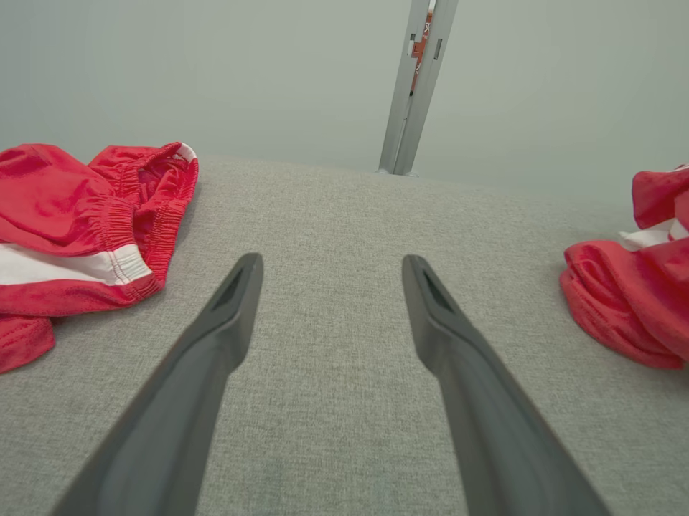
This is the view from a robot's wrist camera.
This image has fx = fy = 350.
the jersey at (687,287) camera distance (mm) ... 204
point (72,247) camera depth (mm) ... 191
